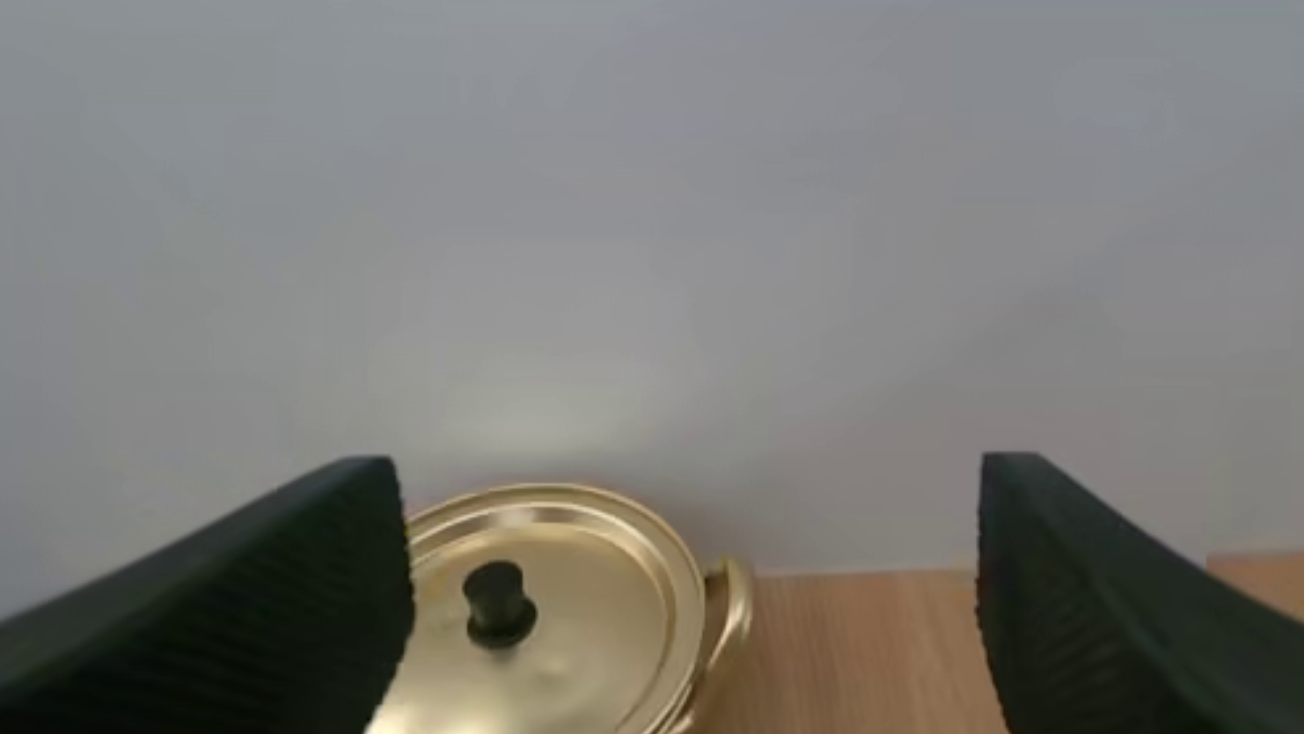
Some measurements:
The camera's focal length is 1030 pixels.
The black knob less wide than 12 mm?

no

